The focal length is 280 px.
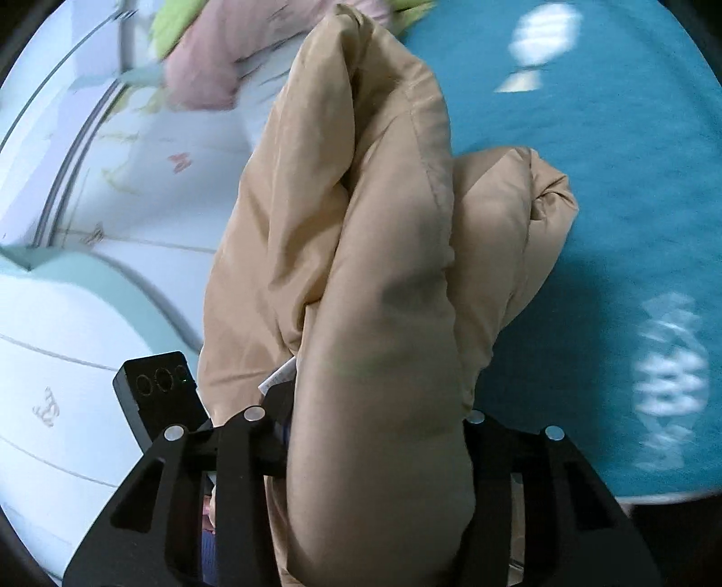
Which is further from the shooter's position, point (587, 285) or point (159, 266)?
point (159, 266)

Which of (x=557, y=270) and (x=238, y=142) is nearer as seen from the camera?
(x=557, y=270)

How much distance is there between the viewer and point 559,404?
0.426 ft

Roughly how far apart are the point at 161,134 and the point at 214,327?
1.043 metres

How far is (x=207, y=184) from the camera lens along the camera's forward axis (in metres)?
0.775

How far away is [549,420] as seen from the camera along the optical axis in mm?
133

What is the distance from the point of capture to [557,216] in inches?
4.68

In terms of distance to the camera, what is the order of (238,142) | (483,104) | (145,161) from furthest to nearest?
(238,142) > (145,161) > (483,104)

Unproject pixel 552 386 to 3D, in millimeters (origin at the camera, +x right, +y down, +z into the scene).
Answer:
(120, 58, 137)

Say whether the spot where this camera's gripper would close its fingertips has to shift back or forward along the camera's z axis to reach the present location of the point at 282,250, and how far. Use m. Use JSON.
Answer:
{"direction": "back", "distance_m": 0.032}

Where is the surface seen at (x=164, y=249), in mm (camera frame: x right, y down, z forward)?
(-589, -137, 674)

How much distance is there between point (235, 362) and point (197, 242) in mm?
775

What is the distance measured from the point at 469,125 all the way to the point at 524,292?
18.4cm

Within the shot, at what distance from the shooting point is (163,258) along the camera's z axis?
26.27 inches

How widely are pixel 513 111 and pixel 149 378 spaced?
357 mm

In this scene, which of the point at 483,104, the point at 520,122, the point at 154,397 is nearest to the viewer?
the point at 154,397

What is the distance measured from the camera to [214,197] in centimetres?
78.3

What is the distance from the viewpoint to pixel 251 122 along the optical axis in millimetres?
518

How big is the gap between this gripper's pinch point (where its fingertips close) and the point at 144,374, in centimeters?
15.7

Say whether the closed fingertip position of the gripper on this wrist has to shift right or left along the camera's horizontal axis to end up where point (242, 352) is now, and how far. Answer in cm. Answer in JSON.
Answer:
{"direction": "left", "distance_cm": 6.0}

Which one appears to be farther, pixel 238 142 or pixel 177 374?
pixel 238 142

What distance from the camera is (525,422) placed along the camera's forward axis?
0.483 ft

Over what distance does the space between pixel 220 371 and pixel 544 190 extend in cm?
20.4

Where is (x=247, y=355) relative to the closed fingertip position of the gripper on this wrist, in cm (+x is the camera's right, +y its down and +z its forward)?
(-5.6, -0.7, -0.5)

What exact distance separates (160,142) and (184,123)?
0.125 metres

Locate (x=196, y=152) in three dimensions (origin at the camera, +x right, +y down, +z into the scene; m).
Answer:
(-0.580, -0.500, 0.761)

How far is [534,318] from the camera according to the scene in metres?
0.156
